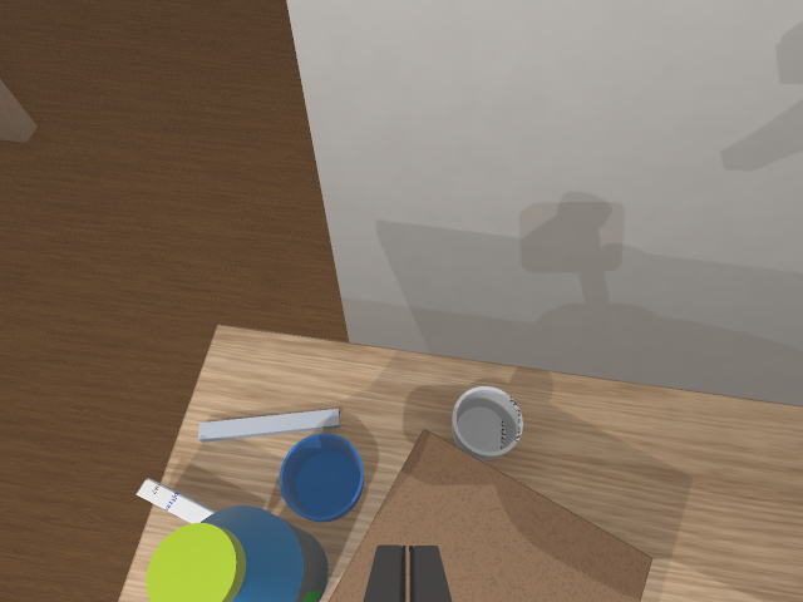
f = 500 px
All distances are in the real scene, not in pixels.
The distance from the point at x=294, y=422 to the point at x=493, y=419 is 0.145 m.
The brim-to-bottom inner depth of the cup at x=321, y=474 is 0.035 m.
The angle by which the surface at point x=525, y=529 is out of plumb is 90°.
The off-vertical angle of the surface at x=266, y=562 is 22°.
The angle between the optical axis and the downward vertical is 29°.
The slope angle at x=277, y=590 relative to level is 68°.
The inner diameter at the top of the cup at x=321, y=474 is 0.049 m.
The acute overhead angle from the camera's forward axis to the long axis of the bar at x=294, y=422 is 82°.
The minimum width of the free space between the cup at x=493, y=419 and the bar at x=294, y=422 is 0.081 m.
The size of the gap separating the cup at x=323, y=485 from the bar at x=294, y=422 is 0.015 m.
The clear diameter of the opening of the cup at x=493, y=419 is 0.042 m.
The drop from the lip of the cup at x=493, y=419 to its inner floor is 0.030 m.
